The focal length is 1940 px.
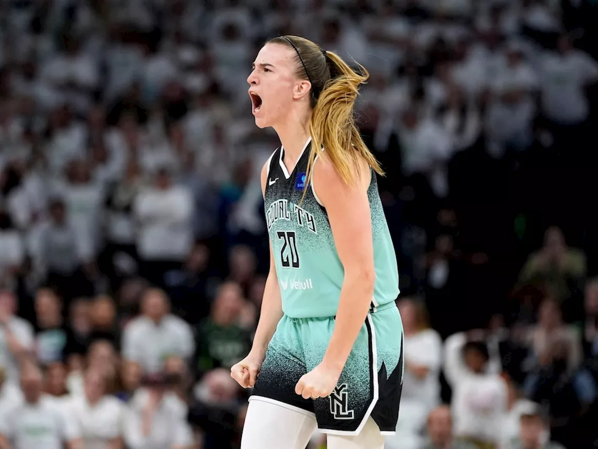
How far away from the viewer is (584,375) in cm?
1870

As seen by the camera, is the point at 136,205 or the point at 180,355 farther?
the point at 136,205

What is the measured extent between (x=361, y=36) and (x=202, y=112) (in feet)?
10.8

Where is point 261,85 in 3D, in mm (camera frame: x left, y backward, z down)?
(152, -7754, -556)

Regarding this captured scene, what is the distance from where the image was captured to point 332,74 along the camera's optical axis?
26.2 ft

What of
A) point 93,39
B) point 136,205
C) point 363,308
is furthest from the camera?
point 93,39

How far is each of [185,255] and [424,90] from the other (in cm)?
457

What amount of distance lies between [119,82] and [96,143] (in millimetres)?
3016

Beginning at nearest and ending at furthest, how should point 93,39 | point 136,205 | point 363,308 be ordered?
point 363,308 < point 136,205 < point 93,39

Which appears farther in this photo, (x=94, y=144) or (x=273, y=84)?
(x=94, y=144)

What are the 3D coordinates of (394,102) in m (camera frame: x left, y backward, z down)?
(-1.31, -26.59, -1.67)

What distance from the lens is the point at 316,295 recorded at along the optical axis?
7.59 m

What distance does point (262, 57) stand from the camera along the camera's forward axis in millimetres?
7777

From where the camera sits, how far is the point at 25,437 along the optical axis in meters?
18.9

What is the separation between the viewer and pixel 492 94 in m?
26.4

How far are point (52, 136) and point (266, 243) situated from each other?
5.12 meters

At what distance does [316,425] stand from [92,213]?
56.5 ft

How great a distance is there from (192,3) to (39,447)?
46.0ft

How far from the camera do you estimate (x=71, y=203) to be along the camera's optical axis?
81.6 feet

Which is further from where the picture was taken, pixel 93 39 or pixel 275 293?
pixel 93 39

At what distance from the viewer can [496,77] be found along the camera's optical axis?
2706 centimetres

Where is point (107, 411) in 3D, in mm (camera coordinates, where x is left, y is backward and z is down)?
(1883, -18984, 1832)

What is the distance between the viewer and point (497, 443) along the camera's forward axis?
18.1m
